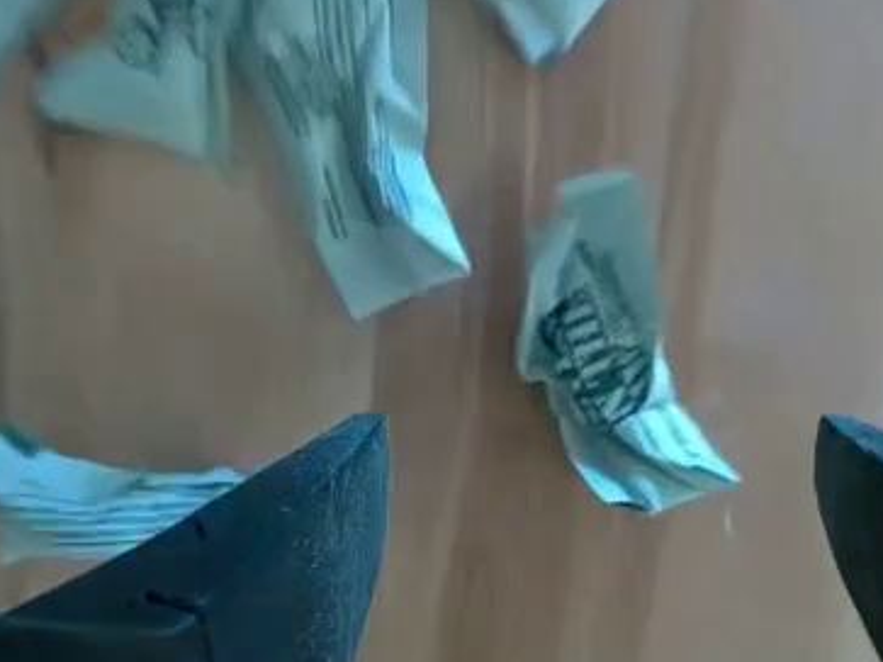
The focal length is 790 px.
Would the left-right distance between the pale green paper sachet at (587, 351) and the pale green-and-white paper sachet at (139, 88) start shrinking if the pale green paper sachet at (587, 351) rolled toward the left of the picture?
yes

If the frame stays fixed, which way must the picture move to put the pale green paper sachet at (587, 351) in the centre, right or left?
left

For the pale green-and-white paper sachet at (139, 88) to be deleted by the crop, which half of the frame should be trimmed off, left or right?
left

